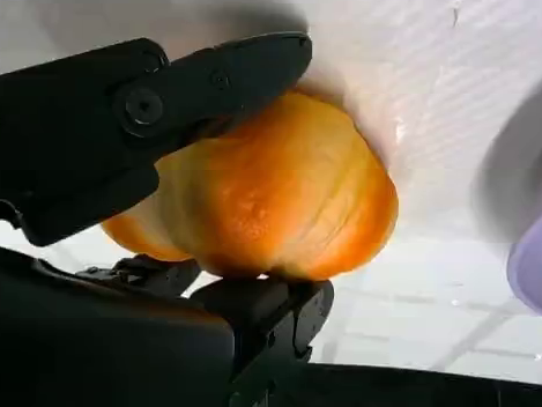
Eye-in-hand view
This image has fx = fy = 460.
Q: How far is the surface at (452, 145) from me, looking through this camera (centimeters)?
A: 15
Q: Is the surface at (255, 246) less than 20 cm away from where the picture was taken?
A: Yes.
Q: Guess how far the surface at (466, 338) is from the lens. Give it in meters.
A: 0.31
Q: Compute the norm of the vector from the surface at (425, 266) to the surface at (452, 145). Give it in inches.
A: 4
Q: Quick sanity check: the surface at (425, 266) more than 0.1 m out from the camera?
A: Yes.
